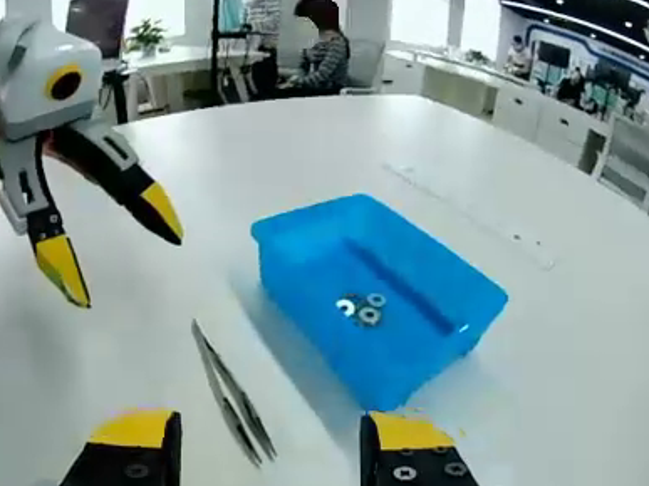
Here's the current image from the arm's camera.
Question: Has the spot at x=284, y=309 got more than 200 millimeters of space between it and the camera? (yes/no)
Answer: Yes.

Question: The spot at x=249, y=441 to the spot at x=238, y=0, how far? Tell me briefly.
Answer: Just about 2080 millimeters.

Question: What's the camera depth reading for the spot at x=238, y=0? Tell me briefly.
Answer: Looks like 1595 millimeters.

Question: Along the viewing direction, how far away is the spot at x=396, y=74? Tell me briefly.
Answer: Approximately 3084 millimeters.

